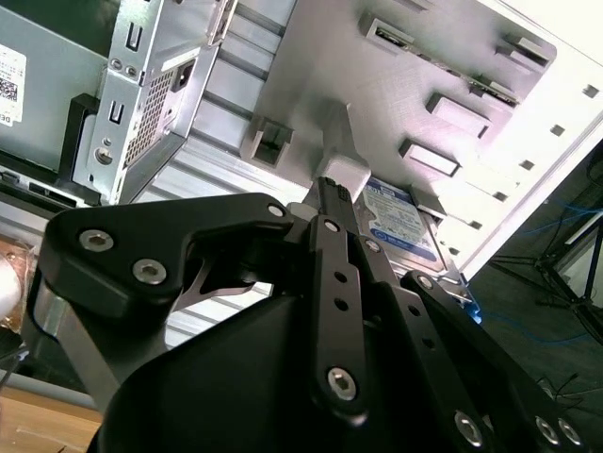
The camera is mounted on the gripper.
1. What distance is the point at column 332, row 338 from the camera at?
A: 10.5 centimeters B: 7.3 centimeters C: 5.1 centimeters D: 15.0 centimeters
B
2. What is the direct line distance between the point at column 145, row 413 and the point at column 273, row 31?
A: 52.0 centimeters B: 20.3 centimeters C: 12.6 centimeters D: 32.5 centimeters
D
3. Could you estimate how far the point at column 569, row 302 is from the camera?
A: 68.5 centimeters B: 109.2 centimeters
B
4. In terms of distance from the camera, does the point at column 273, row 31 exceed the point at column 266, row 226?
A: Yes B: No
A
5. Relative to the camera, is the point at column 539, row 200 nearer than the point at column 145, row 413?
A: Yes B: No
B
